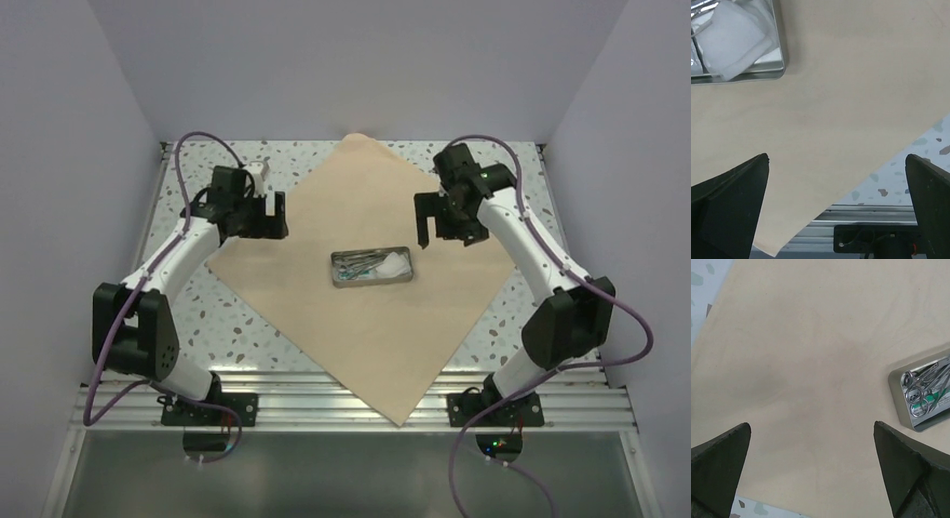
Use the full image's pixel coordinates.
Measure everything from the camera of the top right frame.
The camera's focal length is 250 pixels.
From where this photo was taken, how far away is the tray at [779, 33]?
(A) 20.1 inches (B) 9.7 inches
B
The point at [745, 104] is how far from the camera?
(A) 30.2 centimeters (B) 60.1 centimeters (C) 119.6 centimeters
A
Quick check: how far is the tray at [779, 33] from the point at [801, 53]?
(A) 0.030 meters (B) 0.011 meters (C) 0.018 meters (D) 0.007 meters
A
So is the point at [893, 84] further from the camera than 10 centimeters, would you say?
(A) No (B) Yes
B
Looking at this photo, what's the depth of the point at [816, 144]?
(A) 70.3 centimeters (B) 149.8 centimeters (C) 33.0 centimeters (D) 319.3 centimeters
C
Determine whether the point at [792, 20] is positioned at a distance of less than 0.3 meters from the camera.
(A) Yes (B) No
A
